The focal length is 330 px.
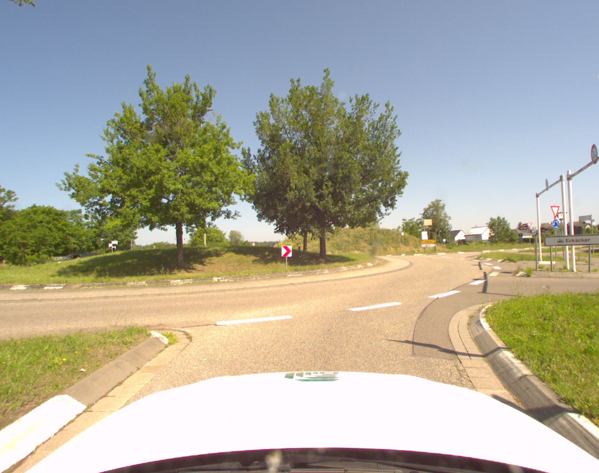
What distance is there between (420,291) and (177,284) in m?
8.63

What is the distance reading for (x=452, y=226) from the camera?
63561 mm

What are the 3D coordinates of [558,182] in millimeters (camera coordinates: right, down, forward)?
(2917, -596, 3686)

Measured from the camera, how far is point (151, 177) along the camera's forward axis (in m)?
14.1

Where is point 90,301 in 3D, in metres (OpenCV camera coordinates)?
(-6.21, 1.92, 10.01)

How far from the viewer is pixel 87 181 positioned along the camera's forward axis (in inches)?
591

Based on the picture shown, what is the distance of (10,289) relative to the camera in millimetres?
12749

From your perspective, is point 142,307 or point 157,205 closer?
point 142,307

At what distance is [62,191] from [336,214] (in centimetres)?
1157

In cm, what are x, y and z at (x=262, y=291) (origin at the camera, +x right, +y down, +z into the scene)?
(-118, 176, 1058)

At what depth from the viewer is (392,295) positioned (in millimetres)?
9299

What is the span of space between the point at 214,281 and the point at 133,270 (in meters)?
5.39

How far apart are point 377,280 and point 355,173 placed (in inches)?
240

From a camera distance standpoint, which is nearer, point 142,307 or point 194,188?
point 142,307

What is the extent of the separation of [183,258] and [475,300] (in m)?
12.8

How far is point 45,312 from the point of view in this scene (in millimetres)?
8489

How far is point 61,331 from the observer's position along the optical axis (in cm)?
607

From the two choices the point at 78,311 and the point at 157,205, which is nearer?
the point at 78,311

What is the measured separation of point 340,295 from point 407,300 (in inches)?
79.3

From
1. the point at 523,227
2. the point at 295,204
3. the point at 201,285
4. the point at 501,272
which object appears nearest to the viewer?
the point at 201,285

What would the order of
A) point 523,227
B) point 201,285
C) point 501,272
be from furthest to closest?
point 523,227 > point 501,272 > point 201,285

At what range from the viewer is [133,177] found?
13.0 m

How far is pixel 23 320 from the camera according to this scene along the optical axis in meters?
7.65
